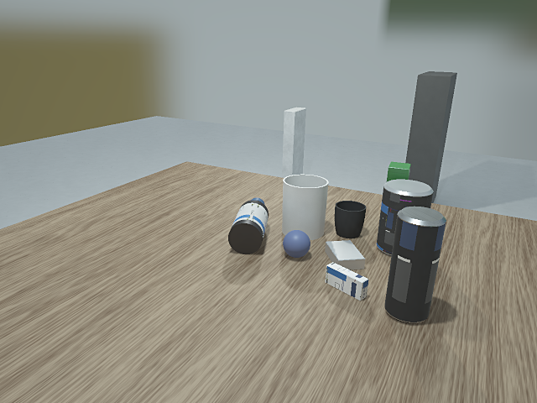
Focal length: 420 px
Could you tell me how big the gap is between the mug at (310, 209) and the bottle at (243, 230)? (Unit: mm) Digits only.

24

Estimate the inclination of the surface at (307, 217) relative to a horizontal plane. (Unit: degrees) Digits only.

89

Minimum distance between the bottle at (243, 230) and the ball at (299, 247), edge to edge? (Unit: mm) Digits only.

32

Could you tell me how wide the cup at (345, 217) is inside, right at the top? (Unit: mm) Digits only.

49

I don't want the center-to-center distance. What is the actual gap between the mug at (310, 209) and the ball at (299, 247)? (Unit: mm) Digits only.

37

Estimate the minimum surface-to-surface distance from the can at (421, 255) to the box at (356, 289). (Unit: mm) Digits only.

27

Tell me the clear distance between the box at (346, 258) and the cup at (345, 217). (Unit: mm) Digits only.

40

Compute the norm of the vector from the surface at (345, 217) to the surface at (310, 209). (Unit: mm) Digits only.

62

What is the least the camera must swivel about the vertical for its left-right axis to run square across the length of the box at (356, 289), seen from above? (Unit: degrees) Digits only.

43

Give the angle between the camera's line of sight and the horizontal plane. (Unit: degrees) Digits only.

21

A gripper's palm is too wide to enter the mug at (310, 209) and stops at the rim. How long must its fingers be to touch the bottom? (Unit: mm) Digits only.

87

